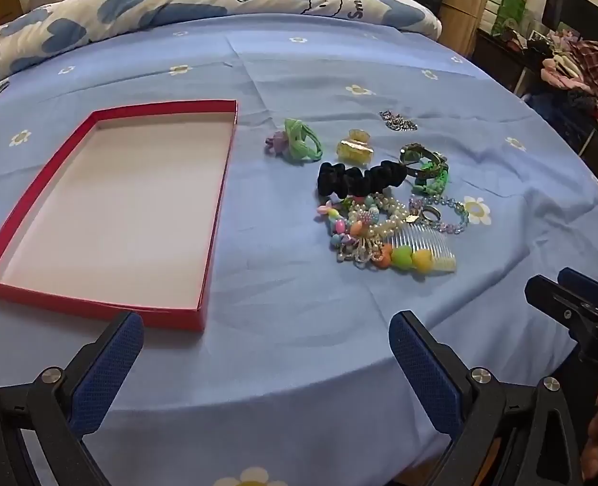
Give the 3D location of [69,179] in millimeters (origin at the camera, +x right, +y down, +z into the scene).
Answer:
(-254, -69, 250)

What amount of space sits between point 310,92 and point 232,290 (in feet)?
1.16

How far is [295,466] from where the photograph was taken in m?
0.14

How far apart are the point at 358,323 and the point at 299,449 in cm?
9.1

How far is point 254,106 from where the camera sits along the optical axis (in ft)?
1.22

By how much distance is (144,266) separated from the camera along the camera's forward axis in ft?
0.66

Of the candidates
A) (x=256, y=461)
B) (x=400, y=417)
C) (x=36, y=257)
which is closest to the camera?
(x=256, y=461)

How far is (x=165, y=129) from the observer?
0.32 metres

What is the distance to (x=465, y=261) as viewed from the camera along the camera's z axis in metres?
0.24

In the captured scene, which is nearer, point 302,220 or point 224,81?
point 302,220

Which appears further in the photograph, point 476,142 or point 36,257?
point 476,142

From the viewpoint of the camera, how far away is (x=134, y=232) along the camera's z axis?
219 mm

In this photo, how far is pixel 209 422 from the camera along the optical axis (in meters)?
0.14

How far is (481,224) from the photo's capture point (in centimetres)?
27.5

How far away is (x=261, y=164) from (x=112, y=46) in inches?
26.90

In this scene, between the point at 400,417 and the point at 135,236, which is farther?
the point at 135,236

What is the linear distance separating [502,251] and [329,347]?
20.9 centimetres

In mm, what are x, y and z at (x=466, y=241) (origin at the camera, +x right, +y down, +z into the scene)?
(166, 1, 257)

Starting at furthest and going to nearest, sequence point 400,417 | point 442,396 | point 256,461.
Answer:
point 400,417
point 256,461
point 442,396

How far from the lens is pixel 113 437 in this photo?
0.392 feet

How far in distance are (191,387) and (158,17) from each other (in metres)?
0.95

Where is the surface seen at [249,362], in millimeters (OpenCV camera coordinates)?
(-28, 72, 167)

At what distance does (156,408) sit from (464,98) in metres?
0.75
